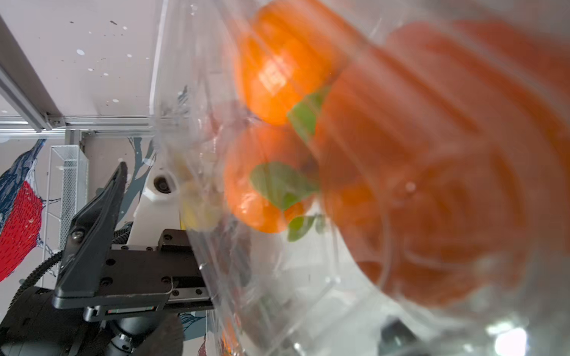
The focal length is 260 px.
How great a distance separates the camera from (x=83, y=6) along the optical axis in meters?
0.44

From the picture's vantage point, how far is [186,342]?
618mm

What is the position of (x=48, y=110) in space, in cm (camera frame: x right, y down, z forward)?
(-58.6, -15.6, 62.4)

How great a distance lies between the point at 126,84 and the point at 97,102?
0.10 m

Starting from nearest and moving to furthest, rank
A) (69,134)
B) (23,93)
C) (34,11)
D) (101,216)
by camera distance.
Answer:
1. (101,216)
2. (34,11)
3. (23,93)
4. (69,134)

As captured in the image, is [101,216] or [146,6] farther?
[146,6]

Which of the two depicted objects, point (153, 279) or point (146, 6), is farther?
point (146, 6)

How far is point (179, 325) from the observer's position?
9.1 cm

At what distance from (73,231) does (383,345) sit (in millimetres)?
227

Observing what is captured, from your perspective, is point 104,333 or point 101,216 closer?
point 101,216

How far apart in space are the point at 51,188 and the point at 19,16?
36.1cm

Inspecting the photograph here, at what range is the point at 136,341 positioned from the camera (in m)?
0.21

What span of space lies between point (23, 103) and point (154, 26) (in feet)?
1.10

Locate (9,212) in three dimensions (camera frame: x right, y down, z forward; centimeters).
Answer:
(-64.2, 7.6, 58.0)

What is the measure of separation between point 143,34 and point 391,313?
0.60 m

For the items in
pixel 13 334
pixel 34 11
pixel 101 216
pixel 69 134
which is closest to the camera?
pixel 101 216

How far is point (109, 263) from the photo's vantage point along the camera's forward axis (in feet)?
0.63

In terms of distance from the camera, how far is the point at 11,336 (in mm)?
191

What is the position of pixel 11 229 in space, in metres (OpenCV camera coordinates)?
(-0.629, 0.110, 0.572)

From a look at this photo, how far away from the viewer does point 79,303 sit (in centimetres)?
16.0

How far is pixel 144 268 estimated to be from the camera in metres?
0.20

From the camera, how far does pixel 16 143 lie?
24.51 inches

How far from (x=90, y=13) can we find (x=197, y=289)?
50.9cm
